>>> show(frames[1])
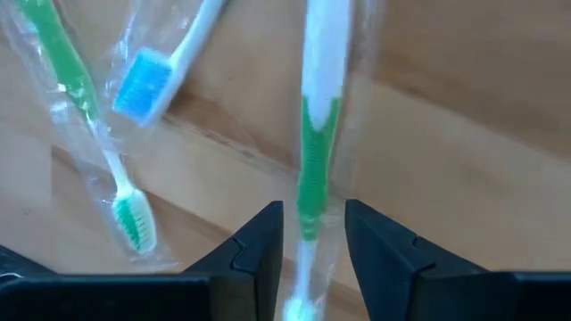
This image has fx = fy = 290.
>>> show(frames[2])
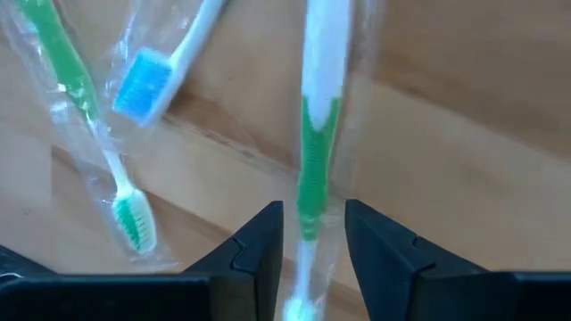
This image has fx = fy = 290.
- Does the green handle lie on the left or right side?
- left
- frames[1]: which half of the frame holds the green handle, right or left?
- left
